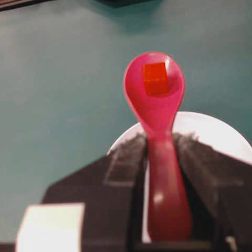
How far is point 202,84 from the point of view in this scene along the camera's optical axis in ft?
1.48

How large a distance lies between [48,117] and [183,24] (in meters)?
0.25

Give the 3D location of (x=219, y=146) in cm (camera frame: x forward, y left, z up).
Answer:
(35.2, -9.7, -2.2)

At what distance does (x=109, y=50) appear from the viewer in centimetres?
52.4

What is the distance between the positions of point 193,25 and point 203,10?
36mm

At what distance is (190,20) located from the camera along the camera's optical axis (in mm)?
528

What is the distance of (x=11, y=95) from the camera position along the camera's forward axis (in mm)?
508

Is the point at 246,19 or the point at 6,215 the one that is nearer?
the point at 6,215

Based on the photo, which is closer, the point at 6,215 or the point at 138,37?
the point at 6,215

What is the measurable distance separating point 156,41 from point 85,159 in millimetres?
216

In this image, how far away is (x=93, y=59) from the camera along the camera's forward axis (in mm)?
518

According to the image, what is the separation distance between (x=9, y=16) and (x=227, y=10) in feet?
1.25

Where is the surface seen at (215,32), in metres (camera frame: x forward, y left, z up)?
(0.503, -0.132, 0.138)

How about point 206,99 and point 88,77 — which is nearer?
point 206,99

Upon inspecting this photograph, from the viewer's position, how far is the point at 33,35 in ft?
1.90

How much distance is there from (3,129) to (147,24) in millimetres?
269

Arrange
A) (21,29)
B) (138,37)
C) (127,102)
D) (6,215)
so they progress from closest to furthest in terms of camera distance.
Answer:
(6,215) < (127,102) < (138,37) < (21,29)

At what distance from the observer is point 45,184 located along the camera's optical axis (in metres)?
0.41

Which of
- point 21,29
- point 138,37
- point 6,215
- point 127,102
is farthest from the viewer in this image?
point 21,29

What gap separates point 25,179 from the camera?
16.59 inches

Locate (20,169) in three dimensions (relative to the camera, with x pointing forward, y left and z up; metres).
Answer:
(0.431, 0.132, -0.055)

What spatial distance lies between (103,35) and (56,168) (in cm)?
23.9

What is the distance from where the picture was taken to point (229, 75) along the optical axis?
0.45 meters
